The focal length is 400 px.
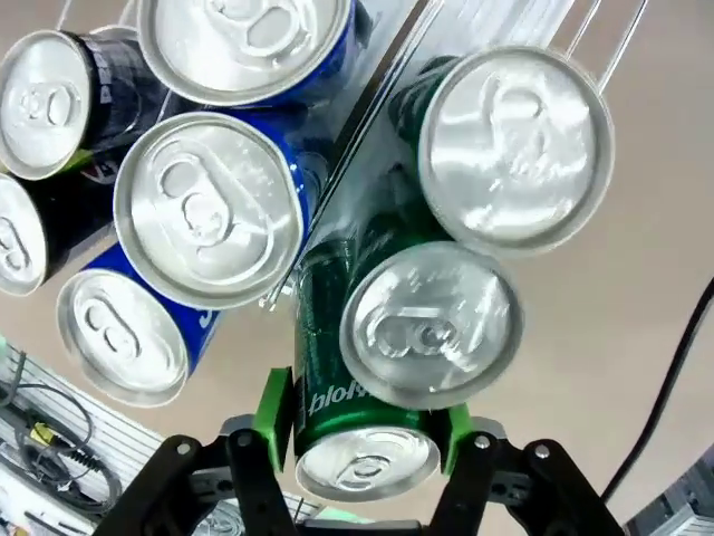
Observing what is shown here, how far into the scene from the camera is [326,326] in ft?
0.470

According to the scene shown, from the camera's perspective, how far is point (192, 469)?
92 millimetres

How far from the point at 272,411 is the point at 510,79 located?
112 mm

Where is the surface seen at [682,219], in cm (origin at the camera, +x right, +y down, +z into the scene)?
(25.1, -4.4, 23.4)

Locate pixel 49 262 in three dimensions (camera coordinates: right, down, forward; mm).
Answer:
(-117, -5, 122)

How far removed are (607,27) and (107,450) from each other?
32.48 inches

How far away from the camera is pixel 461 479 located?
3.37 inches

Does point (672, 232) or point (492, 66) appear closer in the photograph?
point (492, 66)

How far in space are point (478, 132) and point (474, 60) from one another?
0.056ft

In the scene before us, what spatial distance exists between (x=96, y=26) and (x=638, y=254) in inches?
16.22

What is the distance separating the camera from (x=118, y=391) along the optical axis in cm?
12.0

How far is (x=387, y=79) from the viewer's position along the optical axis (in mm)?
203

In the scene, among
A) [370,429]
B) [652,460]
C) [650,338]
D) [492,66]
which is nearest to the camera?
[492,66]

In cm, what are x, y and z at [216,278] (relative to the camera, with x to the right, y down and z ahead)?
(-3.6, 0.0, 10.1)

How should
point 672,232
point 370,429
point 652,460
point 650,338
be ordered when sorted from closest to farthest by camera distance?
point 370,429, point 672,232, point 650,338, point 652,460

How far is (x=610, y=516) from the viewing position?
0.069 metres

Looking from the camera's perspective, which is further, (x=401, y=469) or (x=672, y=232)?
(x=672, y=232)

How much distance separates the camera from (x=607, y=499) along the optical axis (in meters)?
0.393

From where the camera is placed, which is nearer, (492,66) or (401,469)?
(492,66)

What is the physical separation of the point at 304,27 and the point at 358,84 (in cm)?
13.6

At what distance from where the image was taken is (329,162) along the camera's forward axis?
0.725 ft

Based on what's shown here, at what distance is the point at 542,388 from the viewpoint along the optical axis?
300 millimetres

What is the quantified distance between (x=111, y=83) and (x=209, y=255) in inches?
2.98
